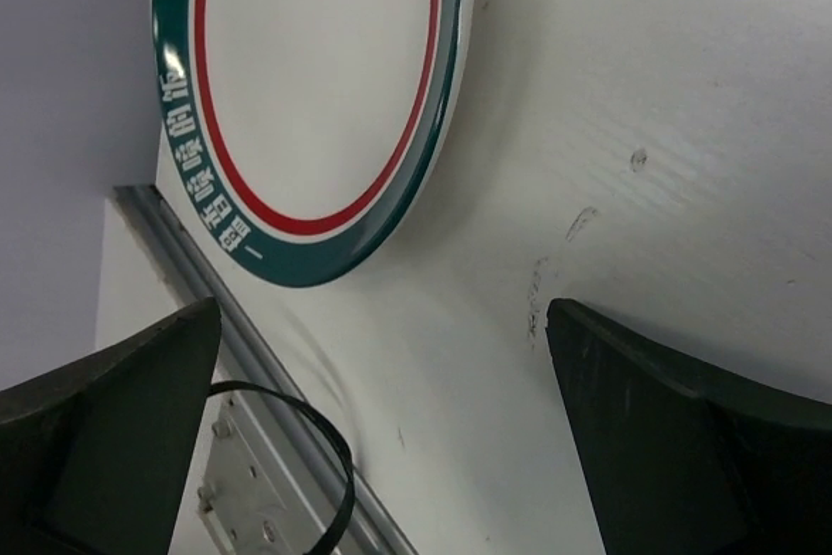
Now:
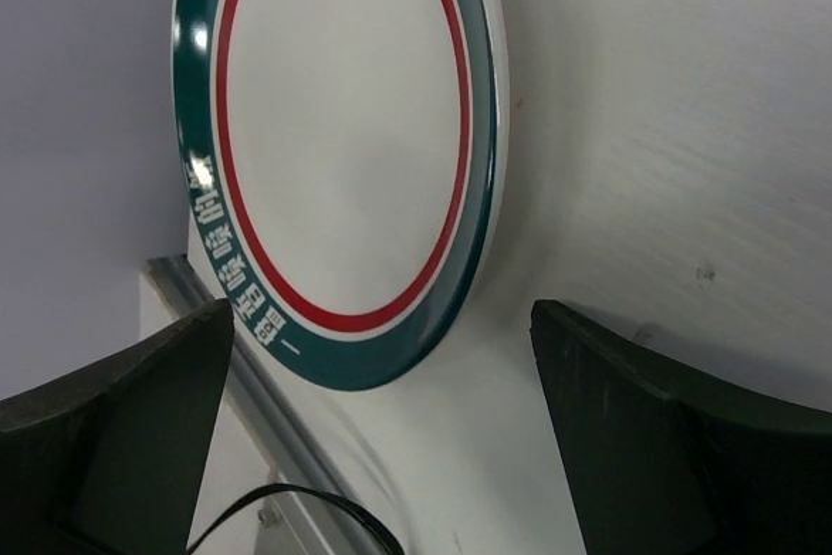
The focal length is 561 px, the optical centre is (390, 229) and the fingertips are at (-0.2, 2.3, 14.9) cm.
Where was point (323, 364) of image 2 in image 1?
[281, 265]
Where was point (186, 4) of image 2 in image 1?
out of view
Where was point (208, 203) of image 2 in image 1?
[180, 117]
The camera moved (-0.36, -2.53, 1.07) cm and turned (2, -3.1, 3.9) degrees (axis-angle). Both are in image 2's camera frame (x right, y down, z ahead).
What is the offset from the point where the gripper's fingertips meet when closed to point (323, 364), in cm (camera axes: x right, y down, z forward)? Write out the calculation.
Same point in image 1: (281, 265)
Lens distortion: small
Without the rotation = (281, 265) rotated by (-2, 3.1, -3.9) degrees = (315, 291)
Disparity in y = 291 − 364 = -73 px
Pixels from centre = 291 − 229 = 62 px
Depth = (focal length × move down − pixels from centre × move ahead) ÷ disparity = (561 × (-2.53) − 62 × 1.07) ÷ (-73) = (-1419.33 − 66.34) ÷ (-73) = -1485.67 ÷ (-73) = 20.4 cm
Right of the camera = (x − centre x) × depth ÷ focal length = (323 − 390) × 20.4 ÷ 561 = -2.4 cm
Down from the camera = (y − centre y) × depth ÷ focal length = (364 − 229) × 20.4 ÷ 561 = 4.9 cm
From the fingertips = (right, down, depth) − fingertips = (-2.4, 4.9, 20.4) − (-0.2, 2.3, 14.9) = (-2.2, 2.6, 5.5) cm
Is that point where the fingertips would close? no
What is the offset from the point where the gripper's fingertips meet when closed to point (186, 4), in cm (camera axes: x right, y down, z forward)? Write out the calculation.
Same point in image 1: out of view, so can't triangulate
Estimated depth ≈ 23.9 cm
Right of the camera ≈ -8.8 cm
Down from the camera ≈ -9.7 cm
From the fingertips = (right, down, depth) − fingertips = (-8.8, -9.7, 23.9) − (-0.2, 2.3, 14.9) = (-8.6, -12.0, 9.0) cm
Is that point where the fingertips would close? no
